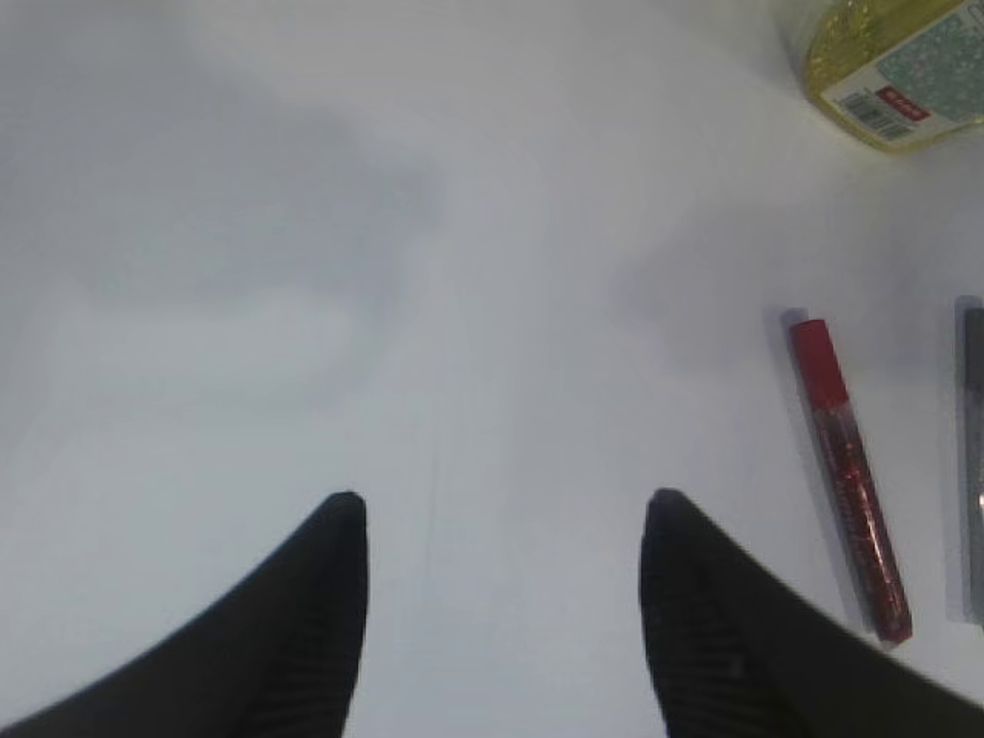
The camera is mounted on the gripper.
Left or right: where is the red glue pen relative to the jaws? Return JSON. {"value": "right"}
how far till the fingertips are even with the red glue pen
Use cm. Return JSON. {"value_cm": 14.8}
